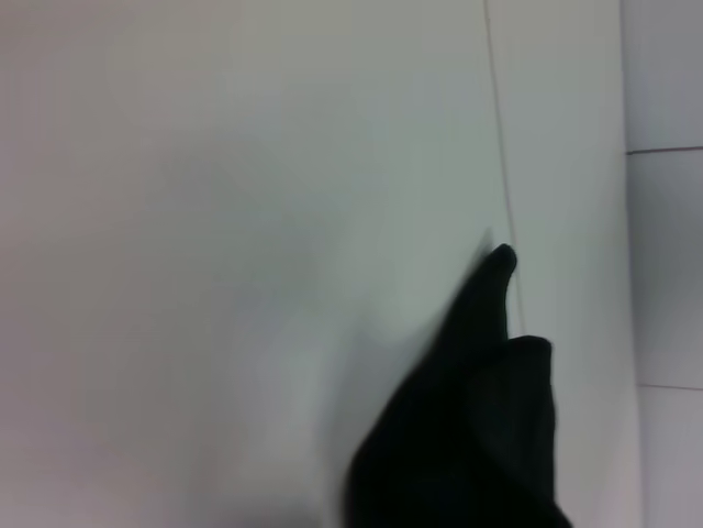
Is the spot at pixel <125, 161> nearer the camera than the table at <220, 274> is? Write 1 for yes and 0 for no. 1
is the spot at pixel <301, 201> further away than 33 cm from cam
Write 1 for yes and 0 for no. 0
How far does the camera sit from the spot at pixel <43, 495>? roughly 10.8 cm
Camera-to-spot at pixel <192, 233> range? roughly 13.9 cm
